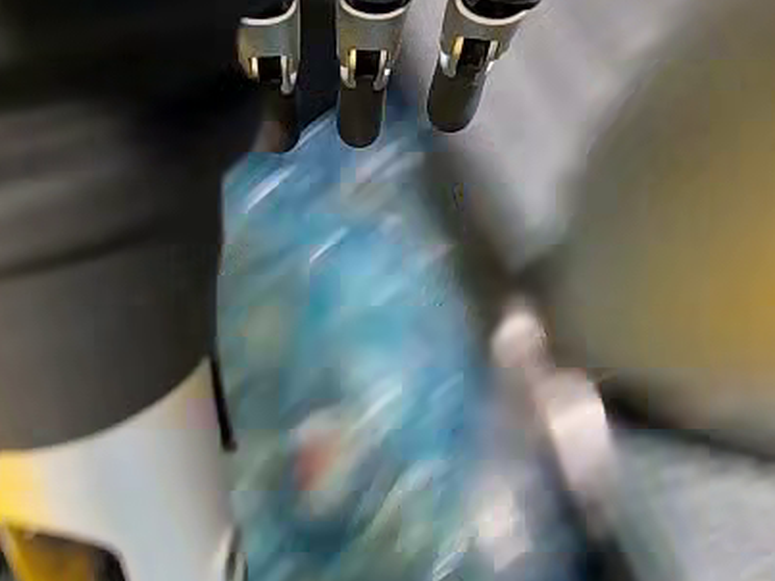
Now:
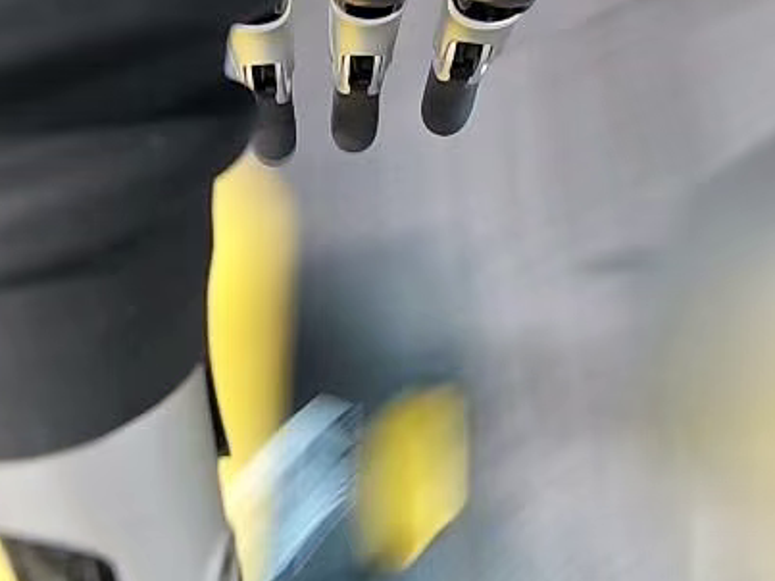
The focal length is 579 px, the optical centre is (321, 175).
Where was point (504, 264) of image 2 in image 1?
[570, 150]
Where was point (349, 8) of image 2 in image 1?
on the gripper
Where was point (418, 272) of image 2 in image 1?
[476, 187]
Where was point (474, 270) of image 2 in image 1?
[538, 166]
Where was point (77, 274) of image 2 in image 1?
on the gripper
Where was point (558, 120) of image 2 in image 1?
out of view
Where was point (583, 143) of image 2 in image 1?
[614, 10]
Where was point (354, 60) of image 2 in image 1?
on the gripper
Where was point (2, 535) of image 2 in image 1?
on the gripper
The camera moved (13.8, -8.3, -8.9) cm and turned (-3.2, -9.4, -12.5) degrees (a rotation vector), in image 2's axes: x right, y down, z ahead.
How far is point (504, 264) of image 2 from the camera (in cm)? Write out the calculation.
In image 1: (570, 150)
Lens distortion: small
Corrected for the turn = (570, 150) rotated by (3.2, 9.4, 12.5) degrees = (695, 185)
Shift in x = 695 − 504 = 191 px
Pixels from centre = 695 − 321 = 374 px
Depth = (focal length × move right − pixels from centre × move ahead) / shift = (579 × 13.8 − 374 × (-8.9)) / 191 = (7990.2 − (-3328.6)) / 191 = 11318.8 / 191 = 59.3 cm
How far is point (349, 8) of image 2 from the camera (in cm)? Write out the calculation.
In image 1: it moves with the camera, so can't triangulate
Estimated depth ≈ 13.0 cm
